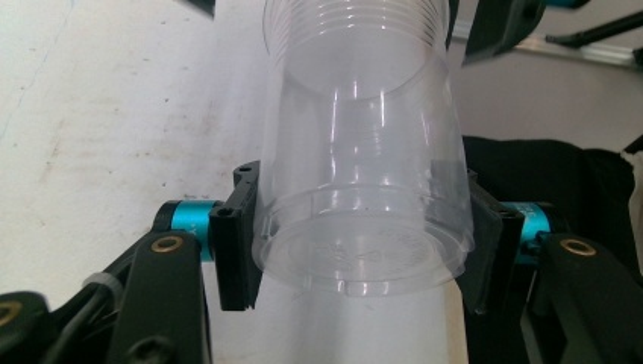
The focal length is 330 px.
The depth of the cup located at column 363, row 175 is 6.8 cm.
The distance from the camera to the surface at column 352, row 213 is 6.5 cm.
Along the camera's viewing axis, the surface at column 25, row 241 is 19.6 cm out.
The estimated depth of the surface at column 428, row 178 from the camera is 7.2 cm.
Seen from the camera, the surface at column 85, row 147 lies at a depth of 22.4 cm.
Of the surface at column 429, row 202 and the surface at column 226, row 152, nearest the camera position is the surface at column 429, row 202.
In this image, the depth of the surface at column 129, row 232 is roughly 20.2 cm.
